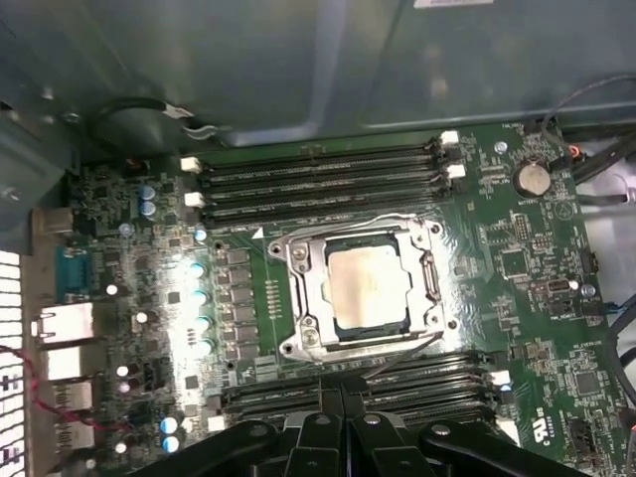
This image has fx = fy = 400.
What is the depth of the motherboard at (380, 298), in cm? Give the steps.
True span ~ 30.6 cm
Opposite edges: (50, 298), (601, 299)
Apparent span = sqrt((601 - 50)**2 + (299 - 298)**2) = 551 px
Distance from the camera = focal length * true span / apparent span = 400 * 30.6 / 551 = 22.2 cm
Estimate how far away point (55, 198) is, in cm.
20.8
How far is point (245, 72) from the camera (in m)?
0.168
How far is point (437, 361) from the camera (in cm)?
21.8
